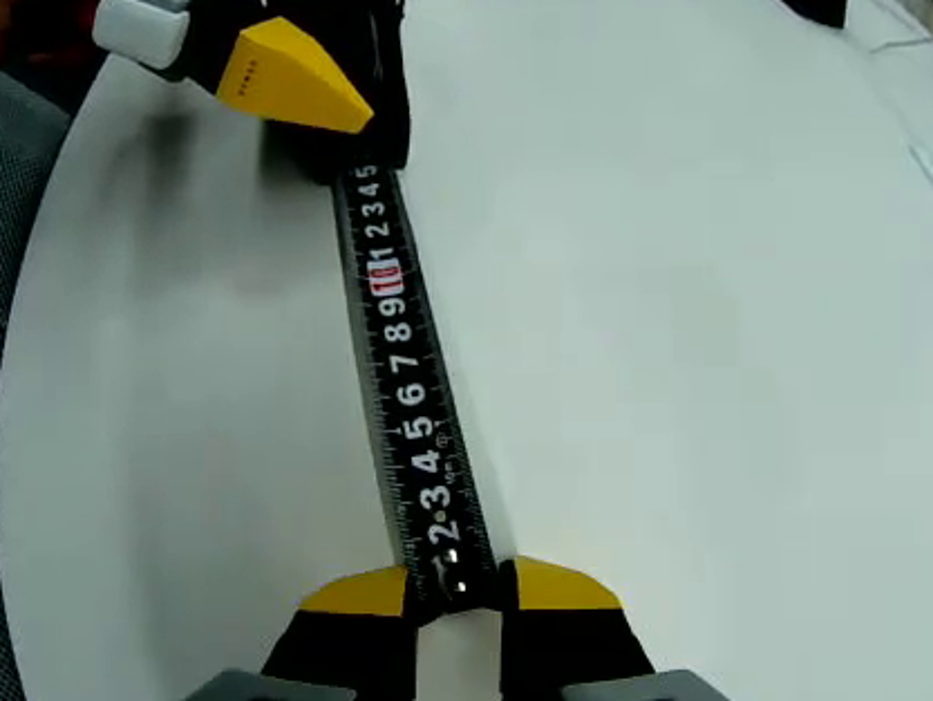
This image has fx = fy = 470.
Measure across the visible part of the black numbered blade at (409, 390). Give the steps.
Physical span ~ 2.3 cm
Edges: (366, 401), (448, 381)
Span in the image = sqrt((448 - 366)**2 + (401 - 381)**2) = 84 px
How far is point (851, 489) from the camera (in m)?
0.12
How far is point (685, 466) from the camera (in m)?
0.13
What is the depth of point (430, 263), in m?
0.16
